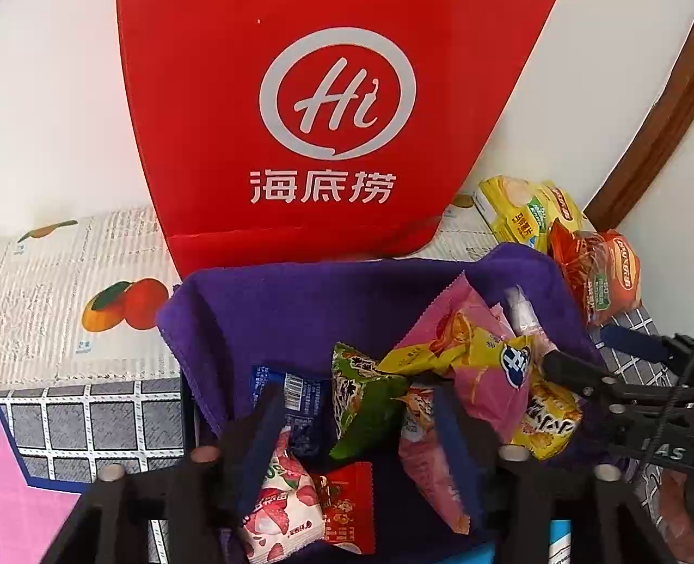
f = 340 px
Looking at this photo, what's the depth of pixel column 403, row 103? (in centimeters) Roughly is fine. roughly 17 centimeters
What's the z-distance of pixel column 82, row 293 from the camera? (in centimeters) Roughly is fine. roughly 22 centimeters
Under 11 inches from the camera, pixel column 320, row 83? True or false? true
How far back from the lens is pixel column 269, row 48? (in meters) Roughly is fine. roughly 0.13 meters
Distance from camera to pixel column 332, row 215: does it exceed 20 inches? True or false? false
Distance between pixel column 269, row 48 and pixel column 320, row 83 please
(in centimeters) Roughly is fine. roughly 3 centimeters
